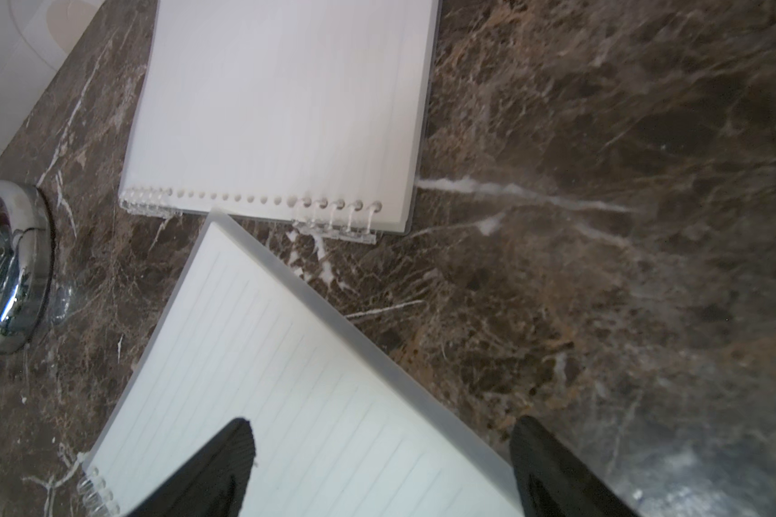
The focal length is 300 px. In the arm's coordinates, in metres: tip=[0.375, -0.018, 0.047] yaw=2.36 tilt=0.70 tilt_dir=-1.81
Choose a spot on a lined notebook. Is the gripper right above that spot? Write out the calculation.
Lined notebook: pixel (370, 460)
Where the gripper would land: (410, 406)
Gap right in the picture ≈ -0.021 m
Gap up in the picture ≈ -0.027 m
Picture right, in the arm's axes = (cos(yaw), sin(yaw)) = (cos(2.36), sin(2.36)) = (-0.710, 0.704)
Picture up, in the arm's axes = (-sin(yaw), cos(yaw)) = (-0.704, -0.710)
Move = gap right * picture right + gap up * picture up = -0.021 * (-0.710, 0.704) + (-0.027) * (-0.704, -0.710) = (0.034, 0.004) m
Target = tip + move = (0.375, -0.018) + (0.034, 0.004) = (0.409, -0.014) m
Length of the move = sqrt(0.034^2 + 0.004^2) = 0.034 m
Lined up (within 0.02 m)? 0.034 >= 0.02, so no
